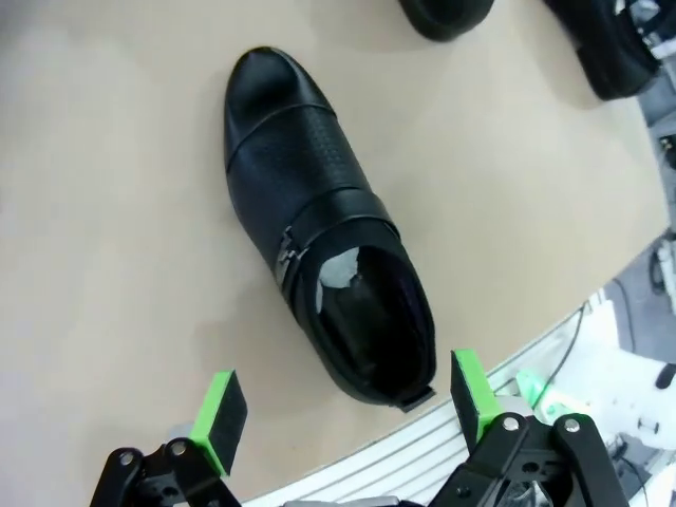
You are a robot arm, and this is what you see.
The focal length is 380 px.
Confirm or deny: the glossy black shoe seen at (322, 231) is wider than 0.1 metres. No.
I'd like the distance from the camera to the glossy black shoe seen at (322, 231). 0.214 metres.
